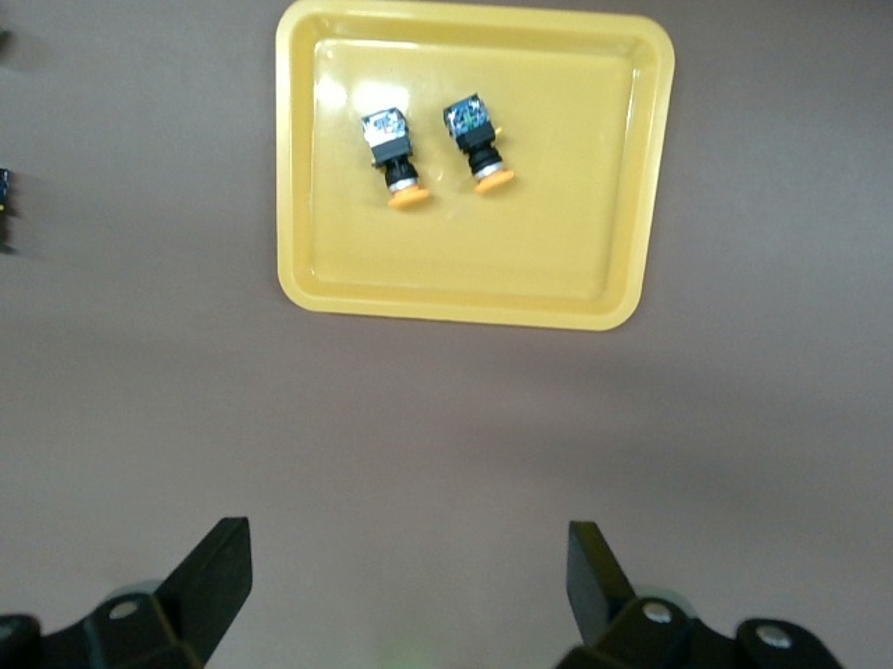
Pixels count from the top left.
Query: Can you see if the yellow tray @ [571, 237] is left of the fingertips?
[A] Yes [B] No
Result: B
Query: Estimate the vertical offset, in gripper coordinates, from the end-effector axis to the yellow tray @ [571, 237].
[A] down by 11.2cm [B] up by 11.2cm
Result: B
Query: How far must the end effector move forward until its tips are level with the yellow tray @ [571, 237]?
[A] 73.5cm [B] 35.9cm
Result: B
